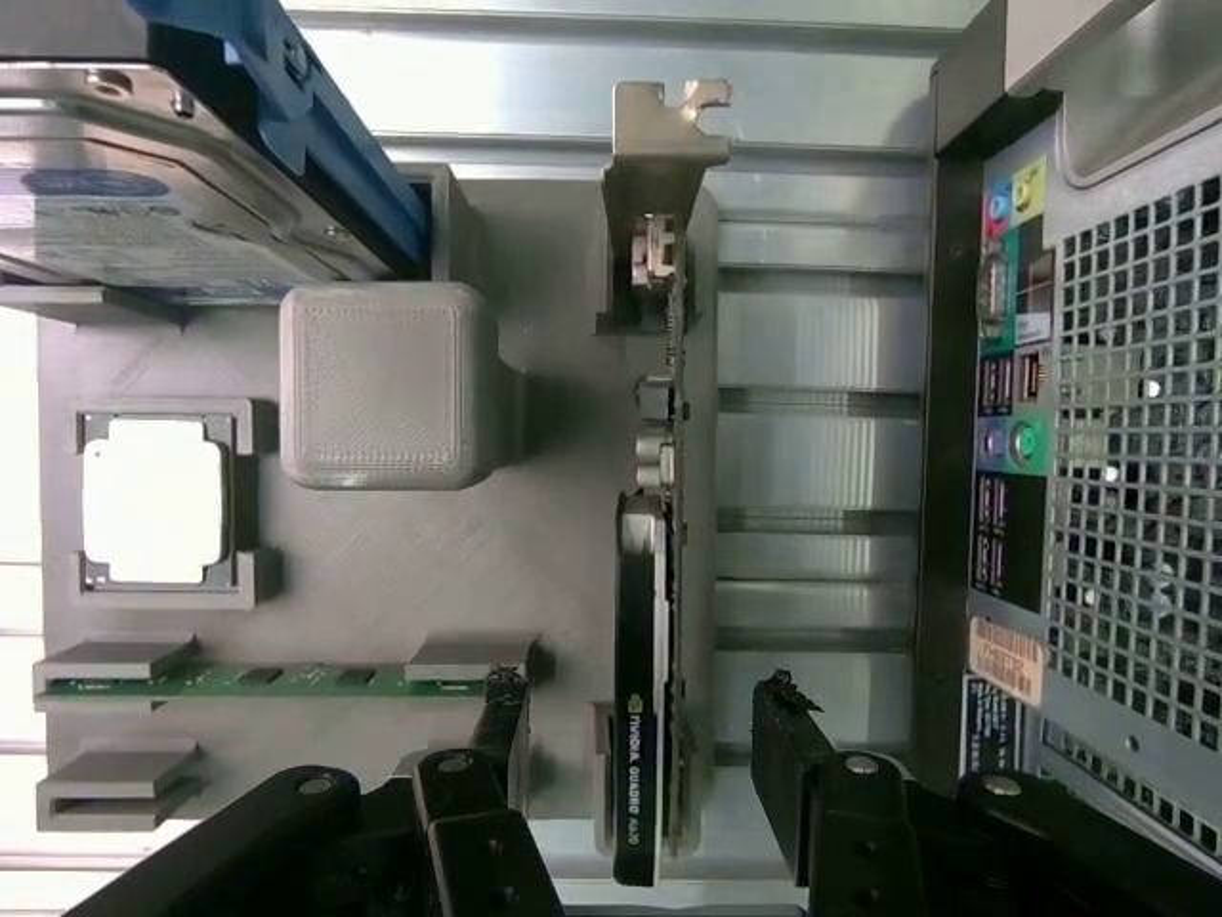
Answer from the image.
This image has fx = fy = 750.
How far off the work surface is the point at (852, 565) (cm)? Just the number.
0.0
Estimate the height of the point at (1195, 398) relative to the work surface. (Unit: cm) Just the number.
10.2
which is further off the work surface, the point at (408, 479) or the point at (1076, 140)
point at (408, 479)
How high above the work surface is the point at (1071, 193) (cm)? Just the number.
6.0
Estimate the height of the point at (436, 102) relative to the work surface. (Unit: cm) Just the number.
0.0
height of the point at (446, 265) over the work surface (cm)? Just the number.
4.8
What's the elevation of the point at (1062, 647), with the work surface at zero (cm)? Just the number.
6.3
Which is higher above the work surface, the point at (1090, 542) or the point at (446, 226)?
point at (1090, 542)
